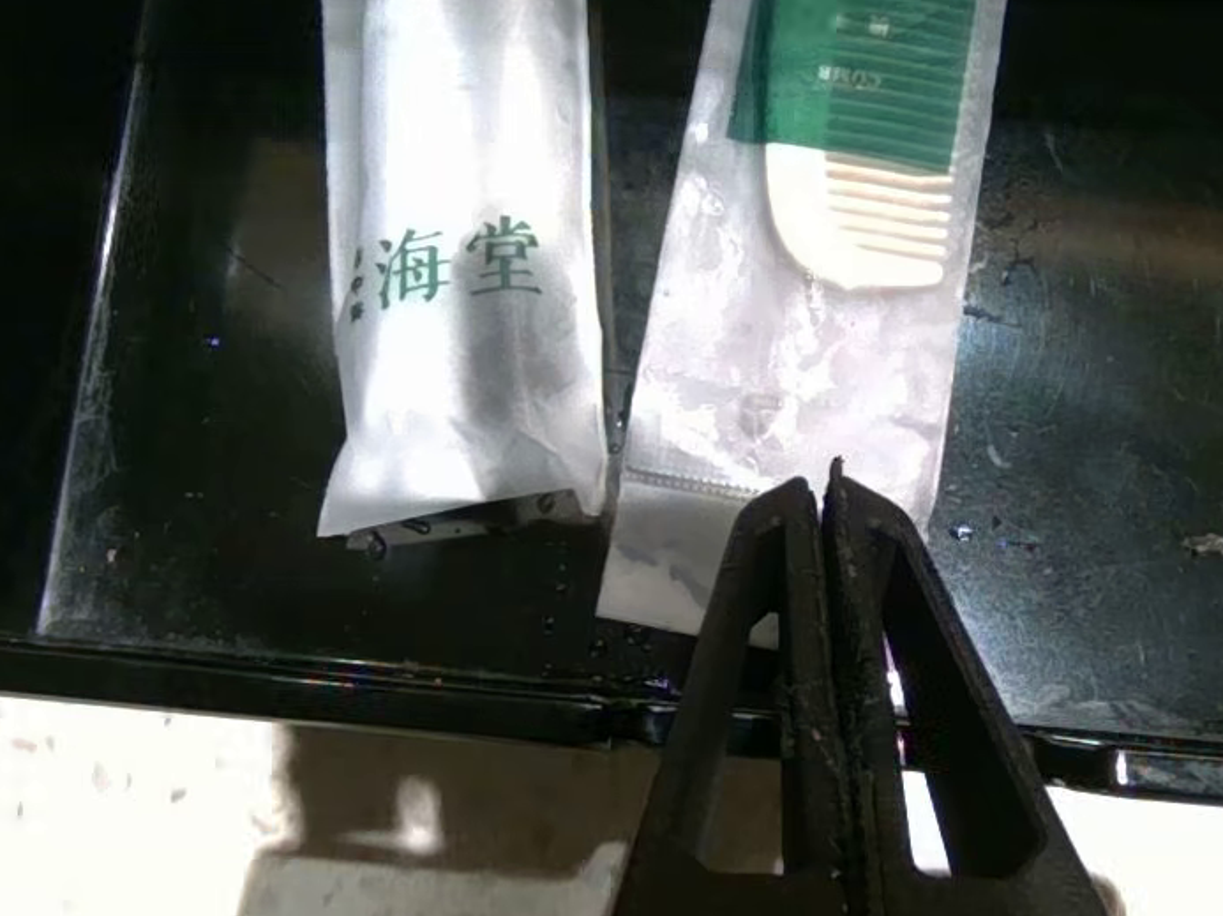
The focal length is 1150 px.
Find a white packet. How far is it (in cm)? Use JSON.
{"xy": [798, 348], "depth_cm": 14.5}
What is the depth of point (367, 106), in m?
0.134
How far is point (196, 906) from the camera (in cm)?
14.4
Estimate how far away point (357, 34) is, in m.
0.138
